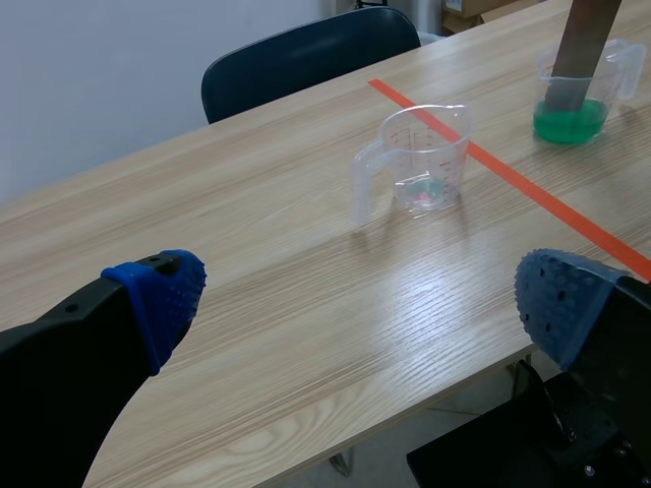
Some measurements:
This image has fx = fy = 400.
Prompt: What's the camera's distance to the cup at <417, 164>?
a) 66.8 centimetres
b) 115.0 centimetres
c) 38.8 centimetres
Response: c)

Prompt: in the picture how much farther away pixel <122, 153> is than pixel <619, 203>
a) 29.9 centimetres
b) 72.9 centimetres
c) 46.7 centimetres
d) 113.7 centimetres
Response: c)

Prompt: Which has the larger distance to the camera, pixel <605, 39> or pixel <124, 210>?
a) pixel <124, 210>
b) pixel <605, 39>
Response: a)

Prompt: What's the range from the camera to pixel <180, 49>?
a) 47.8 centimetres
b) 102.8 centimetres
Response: b)

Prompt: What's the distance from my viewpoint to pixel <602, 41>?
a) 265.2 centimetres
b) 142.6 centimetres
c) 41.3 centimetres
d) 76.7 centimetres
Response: c)

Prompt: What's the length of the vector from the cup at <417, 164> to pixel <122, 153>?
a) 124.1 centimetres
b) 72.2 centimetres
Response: b)

